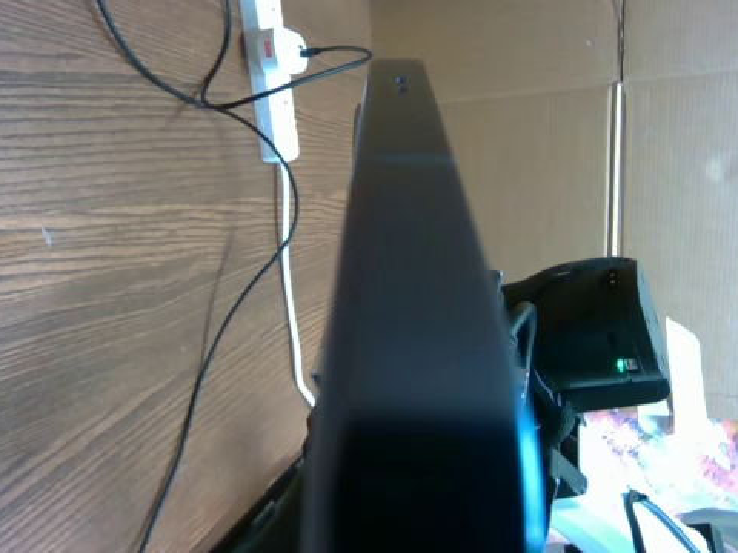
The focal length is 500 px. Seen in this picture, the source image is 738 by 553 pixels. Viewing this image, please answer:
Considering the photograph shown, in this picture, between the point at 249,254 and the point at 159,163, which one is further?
the point at 249,254

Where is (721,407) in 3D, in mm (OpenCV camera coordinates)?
(648, 241, 916)

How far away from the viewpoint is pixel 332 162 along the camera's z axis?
2.669 feet

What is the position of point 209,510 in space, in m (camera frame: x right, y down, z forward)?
(-0.169, 0.250, 0.527)

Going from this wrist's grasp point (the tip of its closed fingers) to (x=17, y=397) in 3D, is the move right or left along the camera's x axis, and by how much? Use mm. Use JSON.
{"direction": "left", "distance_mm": 239}

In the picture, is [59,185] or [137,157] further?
[137,157]

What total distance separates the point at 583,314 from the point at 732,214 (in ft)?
2.691

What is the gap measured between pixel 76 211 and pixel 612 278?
372 mm

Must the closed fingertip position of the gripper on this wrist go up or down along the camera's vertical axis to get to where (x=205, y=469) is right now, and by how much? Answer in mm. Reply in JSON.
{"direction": "down", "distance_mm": 169}

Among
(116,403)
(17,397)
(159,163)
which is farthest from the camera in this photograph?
(159,163)

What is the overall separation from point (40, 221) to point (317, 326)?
452mm

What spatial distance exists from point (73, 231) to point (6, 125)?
8.4 cm

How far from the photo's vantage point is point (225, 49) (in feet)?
1.800

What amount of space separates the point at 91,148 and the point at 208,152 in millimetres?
146

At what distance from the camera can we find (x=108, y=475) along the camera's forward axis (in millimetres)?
407

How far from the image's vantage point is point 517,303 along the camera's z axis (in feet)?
0.799

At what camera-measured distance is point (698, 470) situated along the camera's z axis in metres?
0.951

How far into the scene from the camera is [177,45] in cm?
48.1

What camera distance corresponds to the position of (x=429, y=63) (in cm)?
96.3

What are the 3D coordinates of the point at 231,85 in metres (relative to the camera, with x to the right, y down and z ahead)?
(-0.156, -0.217, 0.562)

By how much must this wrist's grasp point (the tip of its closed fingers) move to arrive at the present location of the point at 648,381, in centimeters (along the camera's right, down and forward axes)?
(12.6, 1.3, 12.6)

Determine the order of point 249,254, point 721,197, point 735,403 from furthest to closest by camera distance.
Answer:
point 735,403 → point 721,197 → point 249,254

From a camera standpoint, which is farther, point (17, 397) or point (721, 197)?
point (721, 197)

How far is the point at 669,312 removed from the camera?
35.95 inches

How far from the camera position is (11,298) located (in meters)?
0.334

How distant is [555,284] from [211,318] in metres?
0.392

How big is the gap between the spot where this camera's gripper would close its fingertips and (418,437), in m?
0.053
